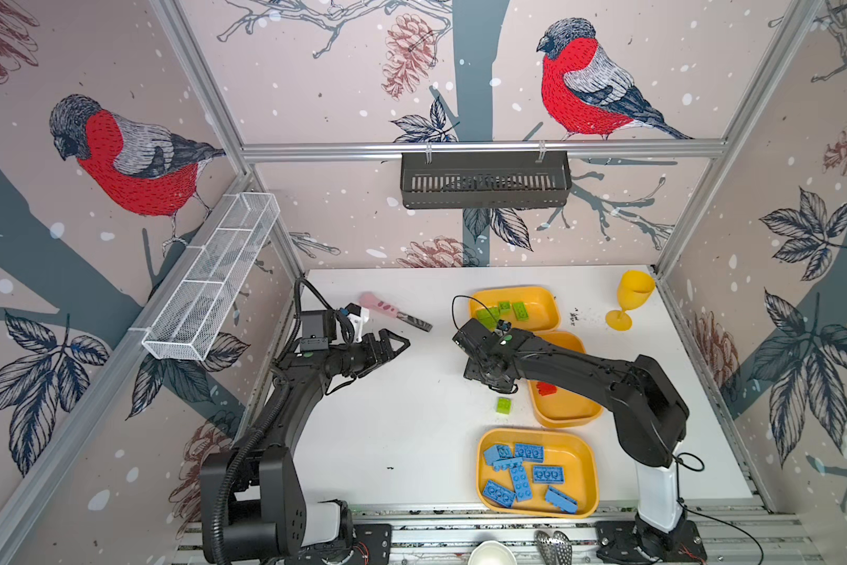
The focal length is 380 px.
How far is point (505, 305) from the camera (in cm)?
113.5
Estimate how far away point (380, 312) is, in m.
1.13
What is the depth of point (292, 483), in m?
0.45
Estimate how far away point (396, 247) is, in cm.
123.9
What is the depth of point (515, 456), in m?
0.84
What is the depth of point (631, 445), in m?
0.54
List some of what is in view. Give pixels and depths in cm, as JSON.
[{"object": "blue roof-shaped brick", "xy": [493, 453], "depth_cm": 83.1}, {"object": "blue brick", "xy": [543, 474], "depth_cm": 81.3}, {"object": "blue brick left horizontal", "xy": [495, 491], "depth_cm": 79.0}, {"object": "blue brick bottom vertical", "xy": [504, 464], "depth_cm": 82.3}, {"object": "blue brick upright", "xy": [522, 489], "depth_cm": 79.9}]
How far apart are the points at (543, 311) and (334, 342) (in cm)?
63.9
